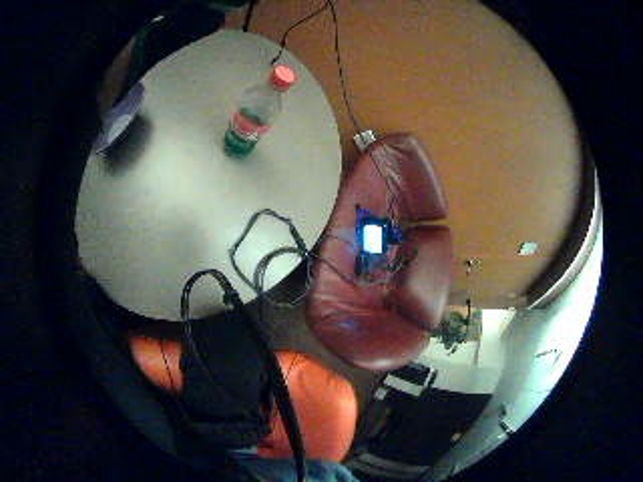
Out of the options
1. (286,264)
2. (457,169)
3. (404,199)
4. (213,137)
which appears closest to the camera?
(213,137)

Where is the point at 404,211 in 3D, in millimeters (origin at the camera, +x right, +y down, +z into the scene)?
(509, -133, 911)

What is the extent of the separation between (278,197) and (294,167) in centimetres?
10.5

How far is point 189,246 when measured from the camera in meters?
0.23

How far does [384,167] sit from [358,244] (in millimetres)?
409

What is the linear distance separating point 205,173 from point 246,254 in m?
0.20

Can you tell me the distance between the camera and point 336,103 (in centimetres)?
65.5

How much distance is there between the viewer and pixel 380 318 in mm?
484

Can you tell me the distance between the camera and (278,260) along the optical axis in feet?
1.22

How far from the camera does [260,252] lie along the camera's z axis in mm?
341

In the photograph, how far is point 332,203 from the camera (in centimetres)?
51.0

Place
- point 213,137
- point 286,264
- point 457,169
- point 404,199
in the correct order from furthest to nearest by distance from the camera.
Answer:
1. point 404,199
2. point 457,169
3. point 286,264
4. point 213,137

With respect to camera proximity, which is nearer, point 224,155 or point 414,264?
point 224,155

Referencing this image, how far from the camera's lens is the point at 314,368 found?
0.31m

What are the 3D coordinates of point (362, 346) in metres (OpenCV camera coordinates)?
(0.090, 0.285, 0.314)

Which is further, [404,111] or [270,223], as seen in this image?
[404,111]

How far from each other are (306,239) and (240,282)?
8.32 inches

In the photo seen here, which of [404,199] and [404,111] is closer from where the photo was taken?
[404,111]

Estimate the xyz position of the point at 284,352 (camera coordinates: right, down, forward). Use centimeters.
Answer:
(-11.3, 32.5, 33.1)

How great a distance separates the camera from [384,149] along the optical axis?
639 mm

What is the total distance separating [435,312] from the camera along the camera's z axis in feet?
2.13

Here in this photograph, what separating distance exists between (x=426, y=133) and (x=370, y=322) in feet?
2.78

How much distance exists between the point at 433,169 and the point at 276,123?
2.384 ft
